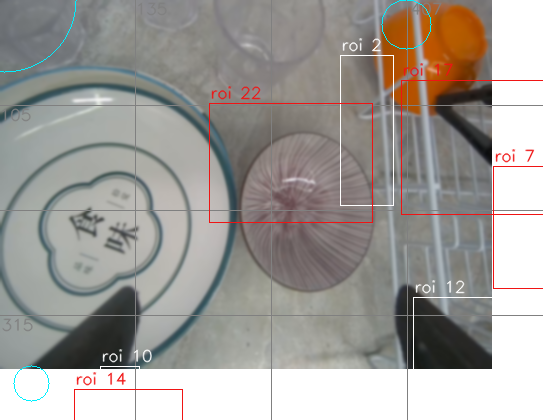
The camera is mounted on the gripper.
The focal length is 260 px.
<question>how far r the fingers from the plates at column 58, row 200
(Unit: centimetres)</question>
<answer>16.9 cm</answer>
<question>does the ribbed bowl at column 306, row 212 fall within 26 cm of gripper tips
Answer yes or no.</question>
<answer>Yes</answer>
